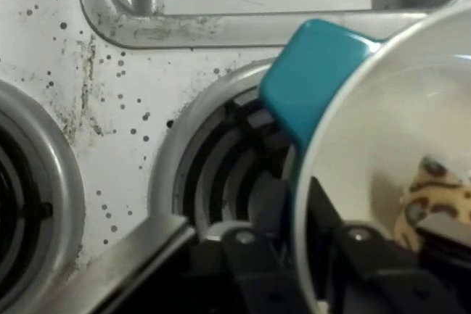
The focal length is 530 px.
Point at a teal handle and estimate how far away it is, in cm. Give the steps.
Location: (326, 49)
Edges: (278, 121), (345, 28)
Apparent size = √((345 - 278)² + (121 - 28)²) = 115 px
Real size ≈ 3.4 cm
Distance = focal length × real size / apparent size = 530 × 3.4 / 115 = 15.7 cm
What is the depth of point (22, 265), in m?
0.26
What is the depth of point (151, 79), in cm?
27.3
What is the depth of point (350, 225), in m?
0.14
